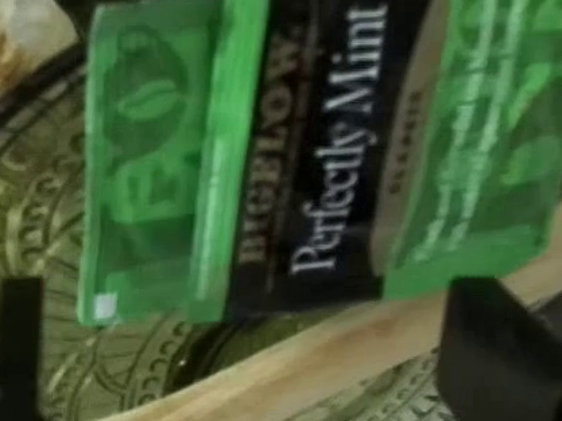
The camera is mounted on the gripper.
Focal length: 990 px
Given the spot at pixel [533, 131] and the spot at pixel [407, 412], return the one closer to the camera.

the spot at pixel [533, 131]

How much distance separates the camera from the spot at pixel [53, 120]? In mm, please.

152 millimetres

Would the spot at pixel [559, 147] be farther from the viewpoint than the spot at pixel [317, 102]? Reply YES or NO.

YES

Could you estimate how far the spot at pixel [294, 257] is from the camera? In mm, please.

176 millimetres

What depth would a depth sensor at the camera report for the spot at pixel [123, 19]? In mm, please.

143 millimetres

